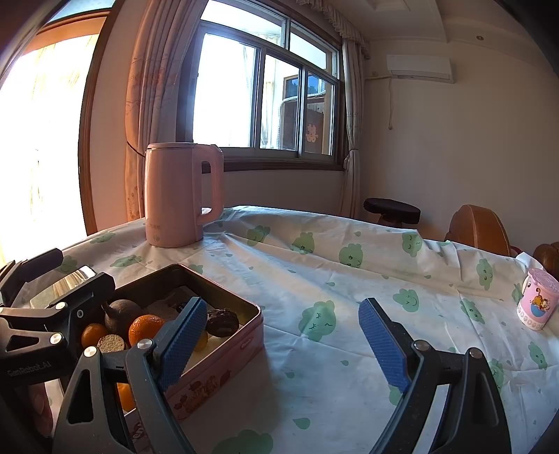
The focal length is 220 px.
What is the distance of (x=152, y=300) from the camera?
0.236 m

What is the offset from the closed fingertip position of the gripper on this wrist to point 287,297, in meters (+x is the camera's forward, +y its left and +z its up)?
(0.154, -0.006, -0.040)

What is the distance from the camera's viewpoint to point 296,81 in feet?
5.104

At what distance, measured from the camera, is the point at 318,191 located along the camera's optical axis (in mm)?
2013

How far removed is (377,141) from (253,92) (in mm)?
1591

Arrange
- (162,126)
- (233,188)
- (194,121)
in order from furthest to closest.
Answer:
(233,188), (194,121), (162,126)

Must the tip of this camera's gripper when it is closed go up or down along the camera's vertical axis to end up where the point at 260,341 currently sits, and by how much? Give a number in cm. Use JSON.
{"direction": "down", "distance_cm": 6.1}

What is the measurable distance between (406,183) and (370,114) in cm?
93.6

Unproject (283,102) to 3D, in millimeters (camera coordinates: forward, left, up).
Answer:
(1557, -17, 1178)

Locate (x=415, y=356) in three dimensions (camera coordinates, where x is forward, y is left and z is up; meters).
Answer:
(0.063, -0.052, -0.045)

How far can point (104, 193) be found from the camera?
757 millimetres

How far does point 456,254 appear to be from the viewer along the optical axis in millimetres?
311

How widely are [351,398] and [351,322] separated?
0.106 metres

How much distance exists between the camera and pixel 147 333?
0.146m

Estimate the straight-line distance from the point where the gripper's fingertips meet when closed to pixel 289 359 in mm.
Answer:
98

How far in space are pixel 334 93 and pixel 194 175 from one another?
7.329 feet

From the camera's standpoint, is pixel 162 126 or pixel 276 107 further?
pixel 276 107

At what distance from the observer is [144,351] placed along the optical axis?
0.205 ft

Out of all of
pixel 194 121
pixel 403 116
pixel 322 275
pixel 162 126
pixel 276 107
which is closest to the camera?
pixel 322 275

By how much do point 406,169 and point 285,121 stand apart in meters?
1.437

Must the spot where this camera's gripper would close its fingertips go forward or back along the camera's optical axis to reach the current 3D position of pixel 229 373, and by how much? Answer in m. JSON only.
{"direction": "forward", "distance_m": 0.026}

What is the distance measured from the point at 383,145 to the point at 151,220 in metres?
2.500

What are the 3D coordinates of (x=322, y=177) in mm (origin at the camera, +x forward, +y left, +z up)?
(2015, -402, 614)

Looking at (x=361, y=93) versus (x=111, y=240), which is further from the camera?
(x=361, y=93)

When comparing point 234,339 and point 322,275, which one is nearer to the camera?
point 234,339

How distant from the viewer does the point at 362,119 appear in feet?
7.131

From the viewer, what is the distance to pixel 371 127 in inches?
84.33
